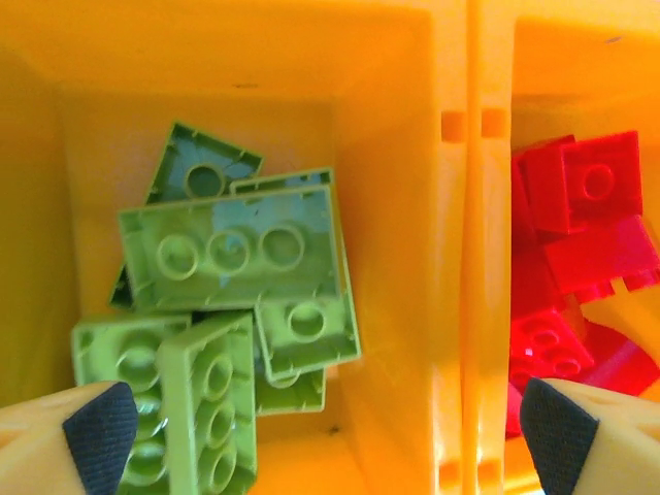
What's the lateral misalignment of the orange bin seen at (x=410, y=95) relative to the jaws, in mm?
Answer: Right by 23 millimetres
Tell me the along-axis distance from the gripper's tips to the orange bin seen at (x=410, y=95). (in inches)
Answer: 2 inches
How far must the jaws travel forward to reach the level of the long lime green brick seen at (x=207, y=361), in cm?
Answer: 2 centimetres
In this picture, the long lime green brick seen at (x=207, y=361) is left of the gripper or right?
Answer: Left
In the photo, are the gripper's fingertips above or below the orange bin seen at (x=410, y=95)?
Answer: Below
